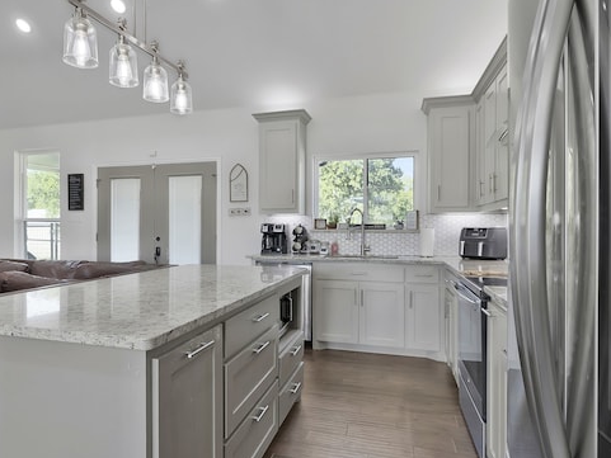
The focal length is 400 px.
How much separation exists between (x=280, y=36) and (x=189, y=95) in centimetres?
187

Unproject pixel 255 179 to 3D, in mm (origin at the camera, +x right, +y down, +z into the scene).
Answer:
(-634, -623, 4931)

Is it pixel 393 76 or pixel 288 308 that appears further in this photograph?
pixel 393 76

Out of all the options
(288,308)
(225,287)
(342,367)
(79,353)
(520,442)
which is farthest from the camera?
(342,367)

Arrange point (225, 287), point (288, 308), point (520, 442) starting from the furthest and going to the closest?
point (288, 308) > point (225, 287) > point (520, 442)

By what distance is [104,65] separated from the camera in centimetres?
460

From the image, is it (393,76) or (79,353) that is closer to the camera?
(79,353)

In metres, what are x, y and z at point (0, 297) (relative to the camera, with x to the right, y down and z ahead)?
(-1.23, 0.28, 1.49)

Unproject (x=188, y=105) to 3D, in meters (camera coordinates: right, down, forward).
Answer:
(-0.77, -0.81, 2.54)

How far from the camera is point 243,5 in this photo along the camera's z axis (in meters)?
3.70

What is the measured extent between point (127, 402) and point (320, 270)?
3075 mm

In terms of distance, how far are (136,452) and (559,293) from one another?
1.09 meters

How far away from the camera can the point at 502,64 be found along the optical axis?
3.05 m

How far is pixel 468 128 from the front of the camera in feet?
13.1

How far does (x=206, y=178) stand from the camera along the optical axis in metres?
5.08

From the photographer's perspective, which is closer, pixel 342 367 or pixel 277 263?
pixel 342 367

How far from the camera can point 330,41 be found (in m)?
4.01

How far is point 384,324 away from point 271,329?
215 centimetres

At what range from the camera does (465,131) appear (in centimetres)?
400

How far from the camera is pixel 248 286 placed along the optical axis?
6.35 ft

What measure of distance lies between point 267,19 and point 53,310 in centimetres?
347

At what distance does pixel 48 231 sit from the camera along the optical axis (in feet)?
18.9

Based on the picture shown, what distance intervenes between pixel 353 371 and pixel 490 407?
5.40ft
